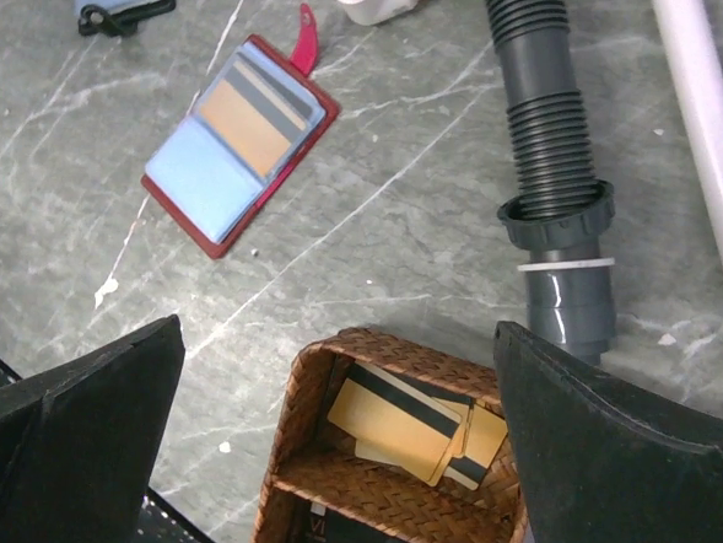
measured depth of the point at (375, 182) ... 0.400 metres
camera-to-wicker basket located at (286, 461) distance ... 0.359 metres
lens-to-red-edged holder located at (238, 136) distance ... 0.423 metres
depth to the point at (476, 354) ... 0.376 metres
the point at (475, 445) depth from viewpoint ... 0.371 metres
